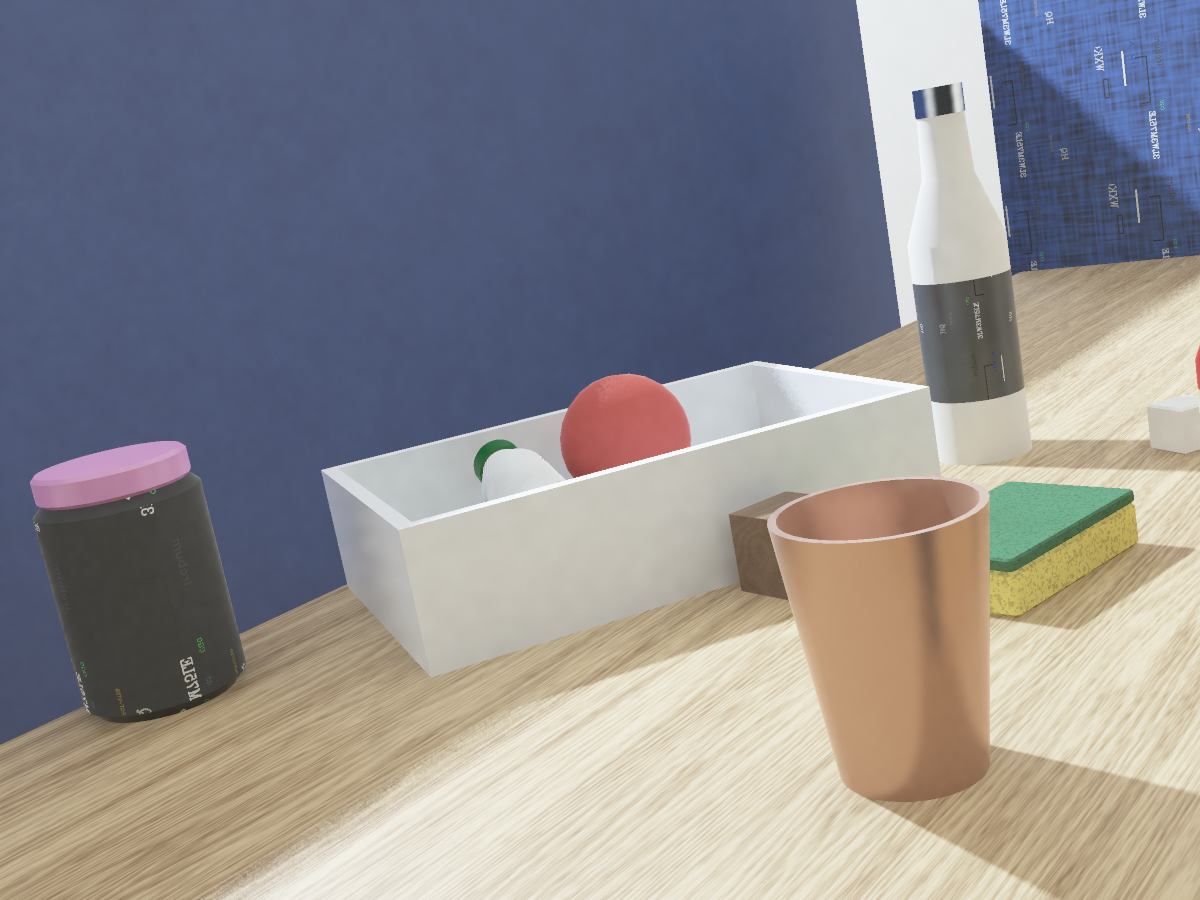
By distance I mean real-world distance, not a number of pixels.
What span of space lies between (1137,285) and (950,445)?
2.165ft

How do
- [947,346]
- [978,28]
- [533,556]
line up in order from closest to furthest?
[533,556] → [947,346] → [978,28]

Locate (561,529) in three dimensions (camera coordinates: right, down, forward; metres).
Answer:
(-0.019, 0.039, 0.690)

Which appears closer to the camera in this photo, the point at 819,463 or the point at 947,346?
the point at 819,463

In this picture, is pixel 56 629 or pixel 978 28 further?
pixel 978 28

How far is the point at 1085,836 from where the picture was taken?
1.412 feet

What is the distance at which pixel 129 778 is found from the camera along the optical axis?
0.62 m

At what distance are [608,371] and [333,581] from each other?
38.5cm

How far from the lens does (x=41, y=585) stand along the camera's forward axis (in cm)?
89.8

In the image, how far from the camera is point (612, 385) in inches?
31.75

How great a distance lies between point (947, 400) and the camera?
0.87 m

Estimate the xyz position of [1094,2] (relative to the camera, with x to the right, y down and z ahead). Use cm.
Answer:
(54.7, -49.5, 154.5)

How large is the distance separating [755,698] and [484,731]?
0.383ft

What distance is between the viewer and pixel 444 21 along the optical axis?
1.18 m

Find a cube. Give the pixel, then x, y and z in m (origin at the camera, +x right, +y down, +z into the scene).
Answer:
(1175,425), at (0.333, -0.014, 0.809)

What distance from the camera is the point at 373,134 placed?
44.08 inches

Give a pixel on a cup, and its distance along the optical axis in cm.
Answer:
[895,628], 45.0 cm

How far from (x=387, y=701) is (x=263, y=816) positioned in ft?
0.36

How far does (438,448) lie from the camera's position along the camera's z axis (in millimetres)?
861
